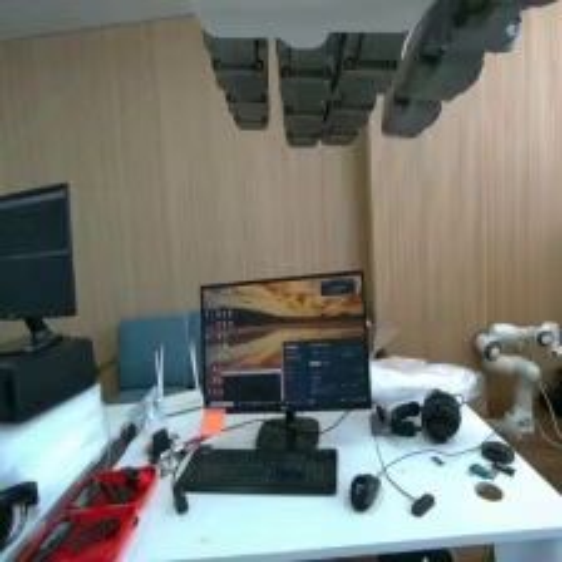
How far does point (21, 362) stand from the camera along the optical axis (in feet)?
3.428

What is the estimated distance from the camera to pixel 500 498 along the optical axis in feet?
2.652

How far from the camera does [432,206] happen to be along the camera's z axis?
257.3cm

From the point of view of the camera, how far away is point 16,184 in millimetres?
2916

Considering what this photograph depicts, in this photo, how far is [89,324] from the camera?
9.665 feet

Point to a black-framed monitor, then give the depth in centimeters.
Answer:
(284,332), 111.1 centimeters

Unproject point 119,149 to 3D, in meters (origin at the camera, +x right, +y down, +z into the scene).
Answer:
(-1.392, -0.827, 2.875)

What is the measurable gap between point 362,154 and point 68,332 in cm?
274.1

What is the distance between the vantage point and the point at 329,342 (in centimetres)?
108.5

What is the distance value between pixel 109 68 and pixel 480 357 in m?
3.474

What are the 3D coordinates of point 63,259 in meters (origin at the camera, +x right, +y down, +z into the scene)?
(-0.711, -0.049, 1.099)

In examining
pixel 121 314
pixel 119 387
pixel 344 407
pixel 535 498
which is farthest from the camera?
pixel 121 314

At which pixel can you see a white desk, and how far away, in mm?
(257, 525), 807 mm

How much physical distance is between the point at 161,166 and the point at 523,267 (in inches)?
118.28

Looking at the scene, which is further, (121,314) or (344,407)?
(121,314)

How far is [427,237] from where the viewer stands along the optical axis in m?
2.593

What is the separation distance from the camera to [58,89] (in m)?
2.867

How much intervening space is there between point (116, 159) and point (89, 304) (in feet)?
3.173
